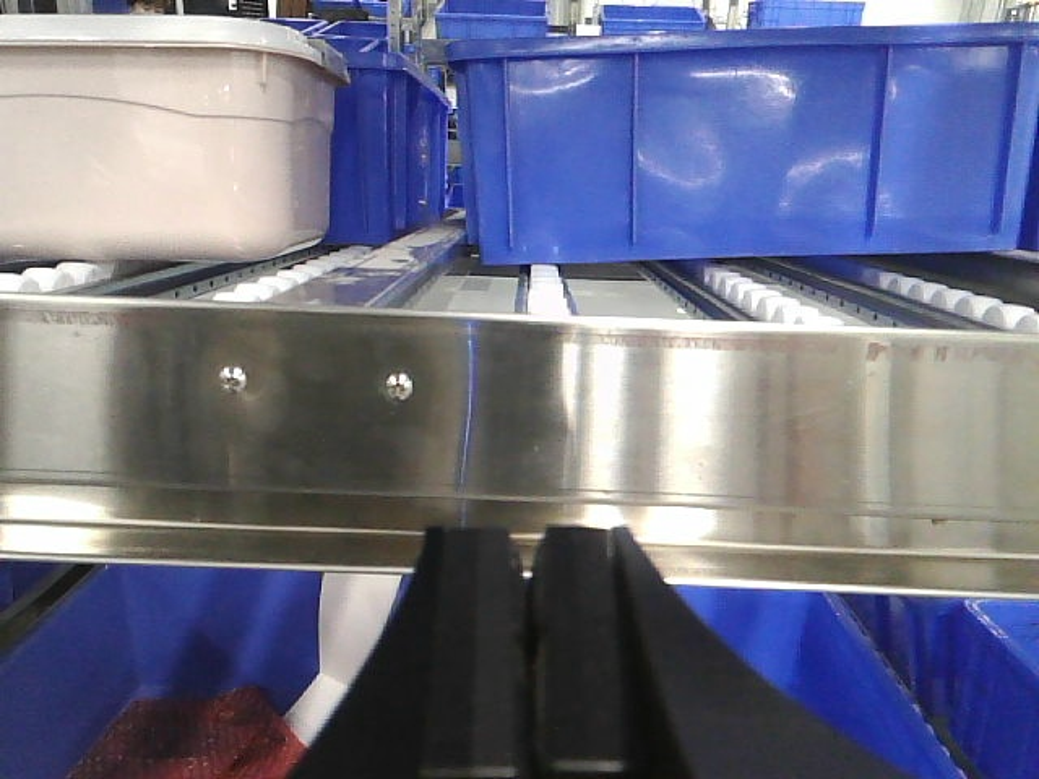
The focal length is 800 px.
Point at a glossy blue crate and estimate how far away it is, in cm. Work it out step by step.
Location: (752, 142)
Opposite edges: (743, 32), (749, 256)
Apparent size = √((749 − 743)² + (256 − 32)²) = 224 px
Physical size ≈ 16.3 cm
Distance from the camera = focal length × physical size ÷ apparent size = 800 × 16.3 ÷ 224 = 58.2 cm
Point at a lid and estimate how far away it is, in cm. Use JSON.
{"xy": [150, 31], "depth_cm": 46.1}
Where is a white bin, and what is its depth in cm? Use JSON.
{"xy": [164, 137], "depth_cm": 48.8}
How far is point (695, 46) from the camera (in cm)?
58.1
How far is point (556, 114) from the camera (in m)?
0.605
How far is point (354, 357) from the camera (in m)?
0.267
